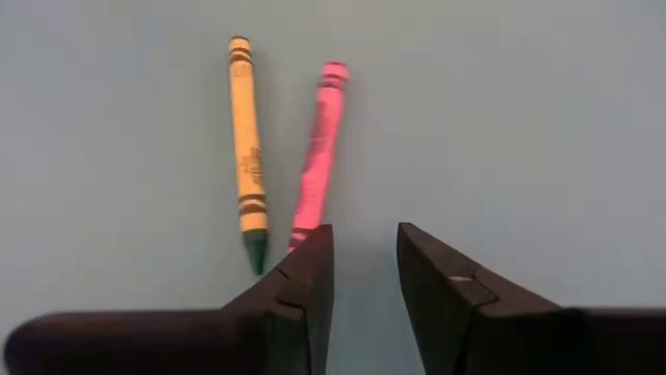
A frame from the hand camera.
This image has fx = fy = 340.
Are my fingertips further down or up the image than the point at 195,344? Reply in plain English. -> The fingertips are further up in the image.
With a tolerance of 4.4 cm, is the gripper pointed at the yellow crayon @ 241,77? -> No.
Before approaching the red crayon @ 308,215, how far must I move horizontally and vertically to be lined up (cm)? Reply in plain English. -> 2 cm to the left and 1 cm up in the tool frame.
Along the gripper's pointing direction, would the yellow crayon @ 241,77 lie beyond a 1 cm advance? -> Yes.
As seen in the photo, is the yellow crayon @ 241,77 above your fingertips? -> Yes.
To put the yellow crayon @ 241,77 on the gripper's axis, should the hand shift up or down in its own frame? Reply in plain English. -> In the tool frame, pointing straight at the yellow crayon @ 241,77 requires the gripper to move up.
